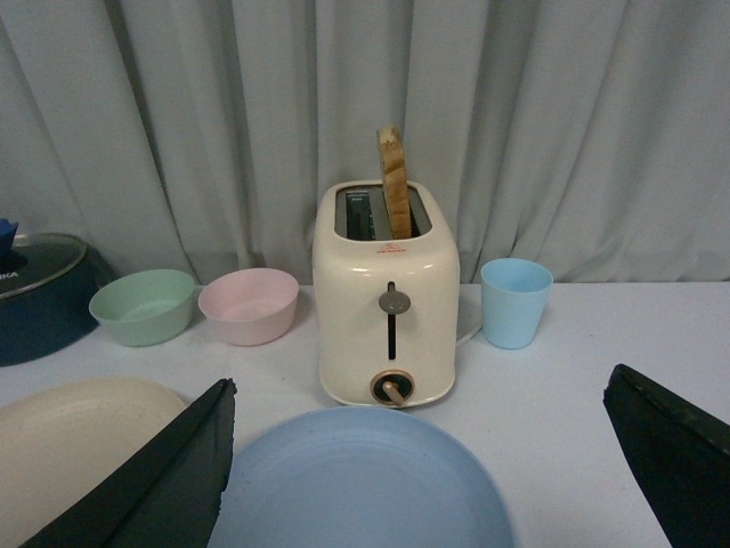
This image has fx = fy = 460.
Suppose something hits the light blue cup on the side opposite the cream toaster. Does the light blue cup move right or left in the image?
left
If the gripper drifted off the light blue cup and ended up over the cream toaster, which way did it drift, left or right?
left
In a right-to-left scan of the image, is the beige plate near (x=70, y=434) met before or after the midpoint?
after
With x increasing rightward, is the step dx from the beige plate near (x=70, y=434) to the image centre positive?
yes
